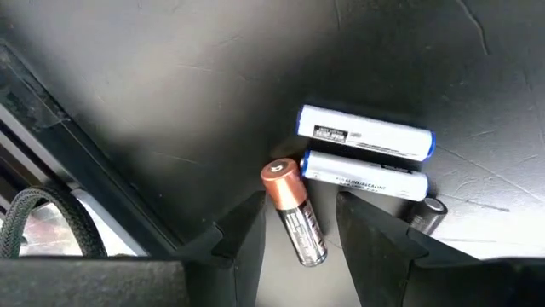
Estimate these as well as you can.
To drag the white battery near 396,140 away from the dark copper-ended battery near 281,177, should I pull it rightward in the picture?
Yes.
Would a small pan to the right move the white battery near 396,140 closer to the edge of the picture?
No.
